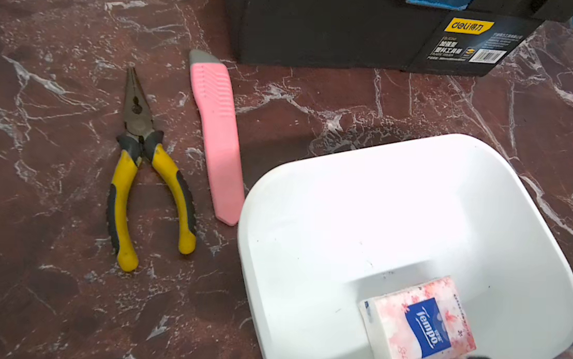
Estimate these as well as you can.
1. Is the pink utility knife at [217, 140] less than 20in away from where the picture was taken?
yes
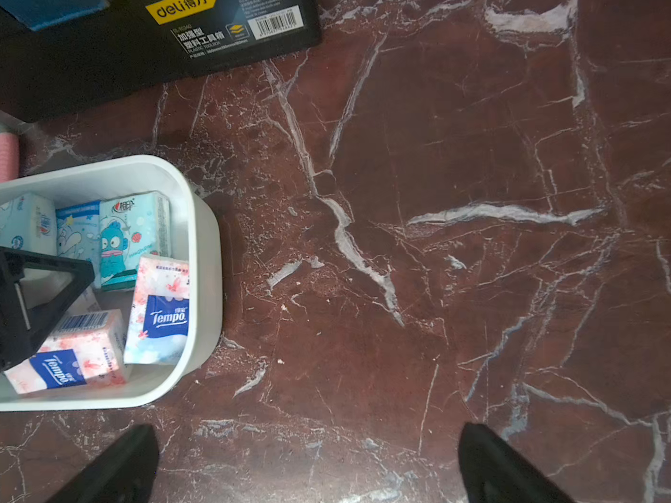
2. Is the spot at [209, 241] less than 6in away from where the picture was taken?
no
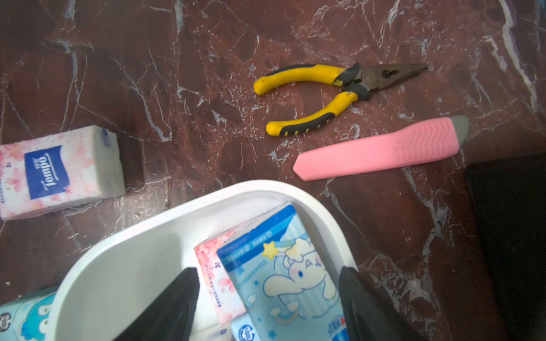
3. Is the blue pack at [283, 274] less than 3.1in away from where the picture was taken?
no
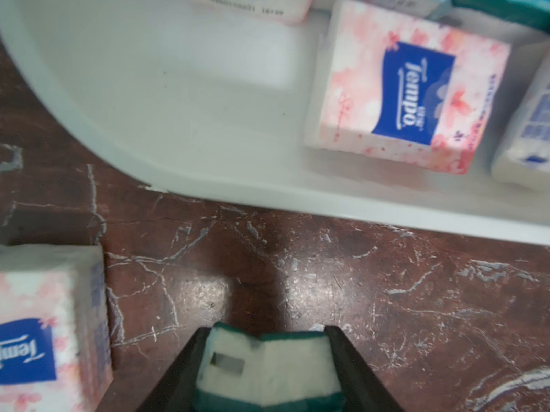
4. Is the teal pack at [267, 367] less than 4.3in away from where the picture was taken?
yes
